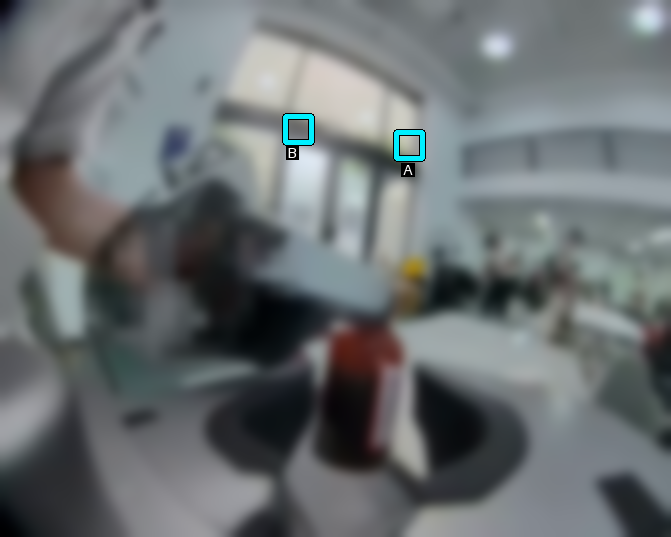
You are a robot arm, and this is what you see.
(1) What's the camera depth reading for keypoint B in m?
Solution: About 2.33 m.
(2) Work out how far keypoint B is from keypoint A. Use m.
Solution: Best guess: 2.33 m.
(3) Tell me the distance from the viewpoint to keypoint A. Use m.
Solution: Somewhere near 3.31 m.
